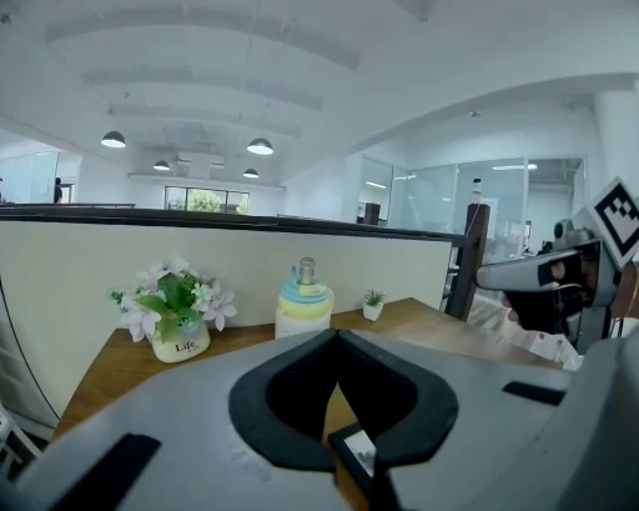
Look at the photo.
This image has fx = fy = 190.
**Depth reading at point (370, 209)? Report lengths in m.**
2.27 m

**What is the direct line distance between the white flower pot at (182, 345) and point (335, 68)? Report lengths in m. If something is missing from the image, reply "none".**
3.71 m

**Depth to point (451, 136), please. Report lengths in m.**
2.64 m

**Find a yellow-and-blue mug. Give the pixel, then the depth in m. If something is missing from the image, reply "none".**
(302, 307), 0.35 m

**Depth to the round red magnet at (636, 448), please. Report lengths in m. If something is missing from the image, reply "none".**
none

